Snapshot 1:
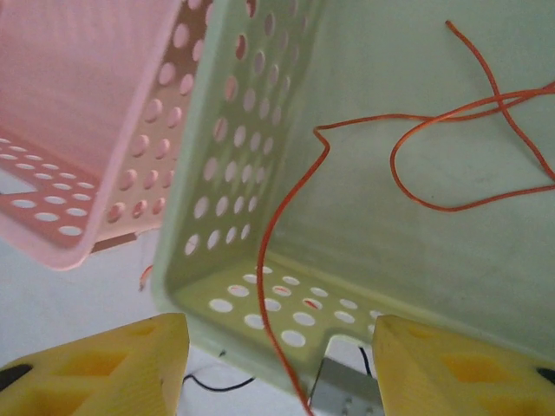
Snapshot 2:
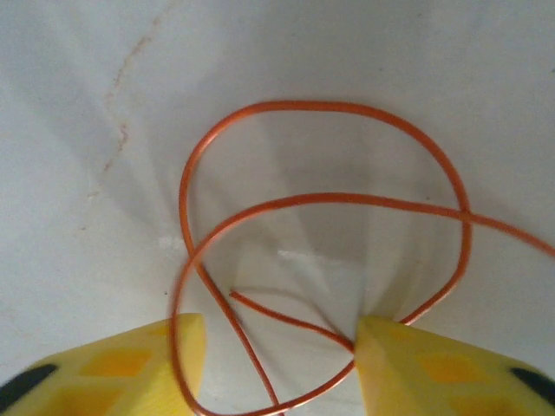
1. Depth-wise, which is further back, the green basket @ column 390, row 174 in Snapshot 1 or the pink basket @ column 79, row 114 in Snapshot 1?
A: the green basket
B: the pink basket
B: the pink basket
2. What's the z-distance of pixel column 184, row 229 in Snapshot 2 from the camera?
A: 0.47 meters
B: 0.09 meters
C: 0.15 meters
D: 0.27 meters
B: 0.09 meters
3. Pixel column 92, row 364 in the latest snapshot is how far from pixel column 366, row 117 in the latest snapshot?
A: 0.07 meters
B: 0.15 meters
A: 0.07 meters
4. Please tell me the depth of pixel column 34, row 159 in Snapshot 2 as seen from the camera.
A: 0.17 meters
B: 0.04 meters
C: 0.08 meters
C: 0.08 meters
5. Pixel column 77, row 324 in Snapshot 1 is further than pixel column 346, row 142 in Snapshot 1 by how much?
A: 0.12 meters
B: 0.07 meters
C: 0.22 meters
B: 0.07 meters
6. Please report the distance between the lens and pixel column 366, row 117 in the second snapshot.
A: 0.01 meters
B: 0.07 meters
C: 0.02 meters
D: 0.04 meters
B: 0.07 meters
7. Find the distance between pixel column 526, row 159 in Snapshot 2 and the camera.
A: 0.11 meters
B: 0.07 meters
B: 0.07 meters
